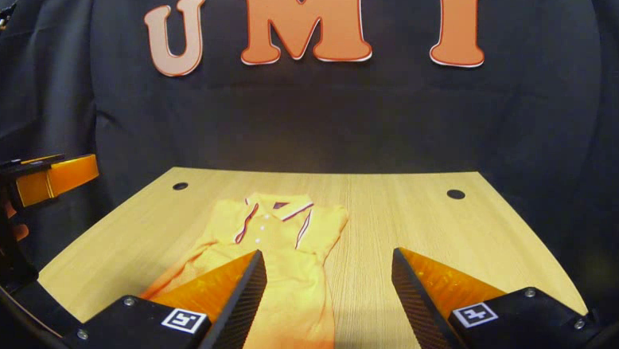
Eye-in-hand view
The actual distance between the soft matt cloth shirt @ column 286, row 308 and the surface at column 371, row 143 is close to 54.1cm.
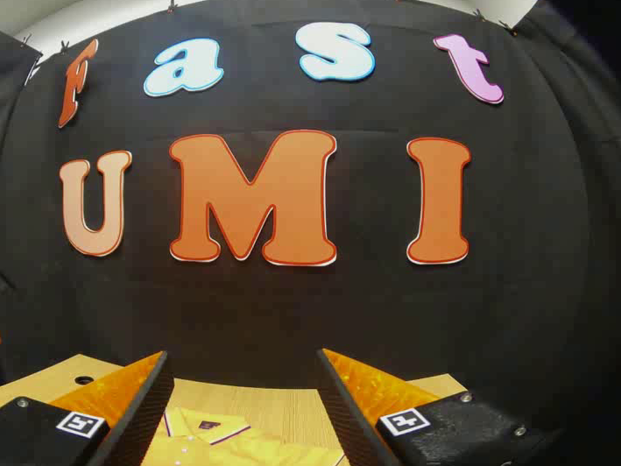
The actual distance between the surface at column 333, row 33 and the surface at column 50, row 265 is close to 103.4cm.
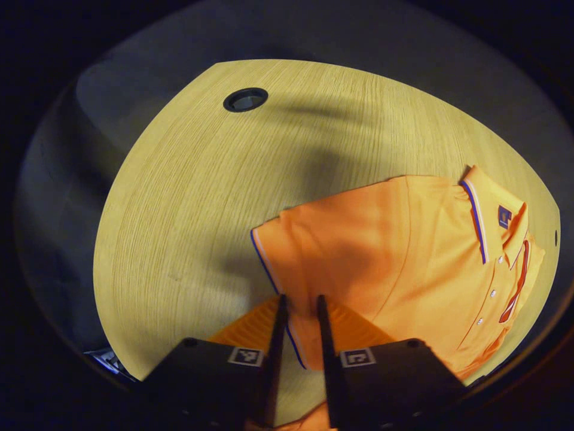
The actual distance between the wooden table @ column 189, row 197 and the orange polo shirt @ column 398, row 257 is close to 20.0cm.
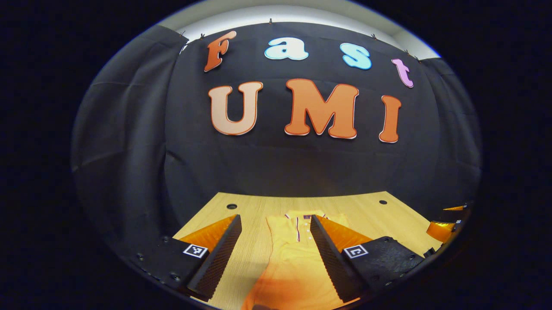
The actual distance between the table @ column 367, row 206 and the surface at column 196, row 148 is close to 97.0cm.
